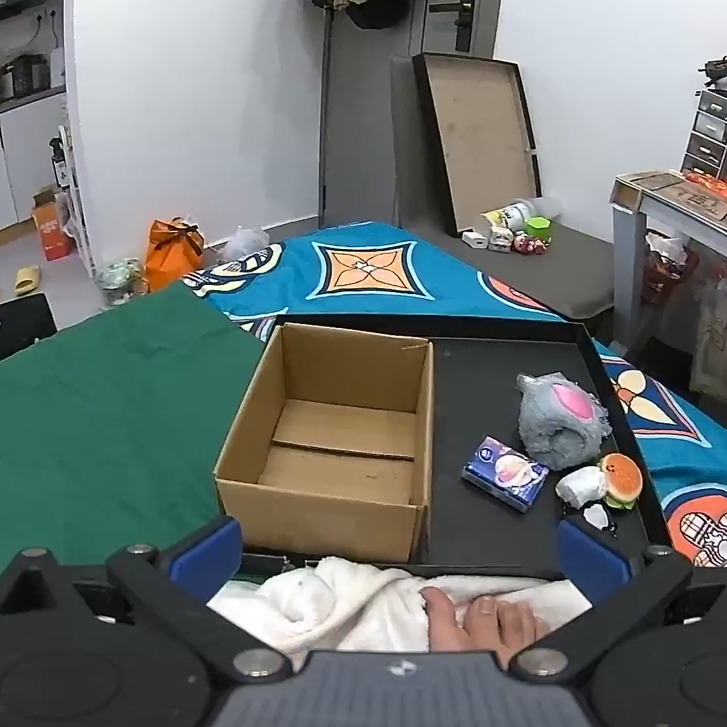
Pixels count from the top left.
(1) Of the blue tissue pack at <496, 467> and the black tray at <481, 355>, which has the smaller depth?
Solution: It's the blue tissue pack.
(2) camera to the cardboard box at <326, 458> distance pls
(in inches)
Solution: It's 18 in away.
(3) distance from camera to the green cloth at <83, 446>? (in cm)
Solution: Roughly 47 cm.
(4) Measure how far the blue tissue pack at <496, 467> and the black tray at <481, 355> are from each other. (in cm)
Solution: It comes to 20 cm.
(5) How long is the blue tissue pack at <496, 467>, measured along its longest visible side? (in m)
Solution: 0.07 m.
